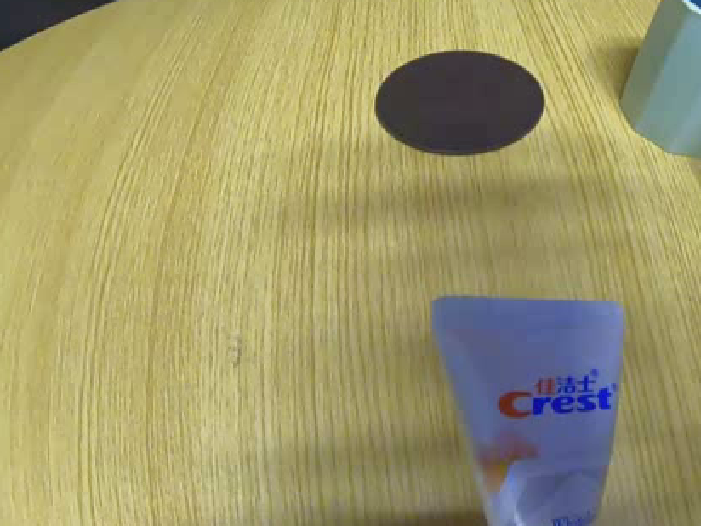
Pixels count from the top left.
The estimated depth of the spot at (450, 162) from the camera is ten inches.
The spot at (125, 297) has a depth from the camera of ten inches.
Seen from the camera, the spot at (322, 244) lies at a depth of nine inches.
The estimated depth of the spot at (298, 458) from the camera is seven inches.
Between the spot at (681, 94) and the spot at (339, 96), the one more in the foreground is the spot at (681, 94).
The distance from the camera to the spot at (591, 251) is eight inches.
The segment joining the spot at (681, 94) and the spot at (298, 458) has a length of nine inches.
